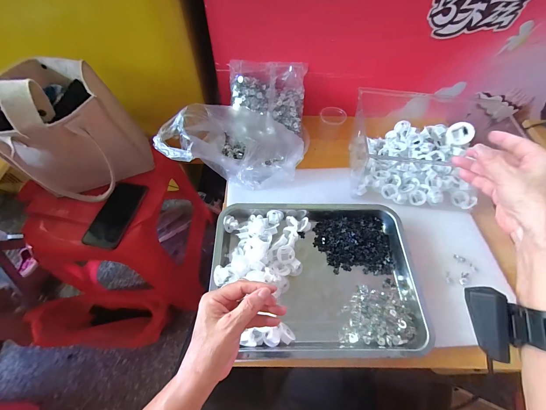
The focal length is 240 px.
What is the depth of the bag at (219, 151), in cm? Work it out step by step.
Endpoints: (162, 125), (295, 168)
Real size ≈ 30.9 cm
Size in pixels = sqrt((295 - 162)^2 + (168 - 125)^2) = 140 px
Distance from the camera = focal length * real size / size in pixels = 240 * 30.9 / 140 = 53.0 cm
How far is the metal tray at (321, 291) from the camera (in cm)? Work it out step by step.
Endpoints: (208, 287), (418, 288)
Real size ≈ 40.7 cm
Size in pixels = sqrt((418 - 208)^2 + (288 - 287)^2) = 210 px
Distance from the camera = focal length * real size / size in pixels = 240 * 40.7 / 210 = 46.5 cm
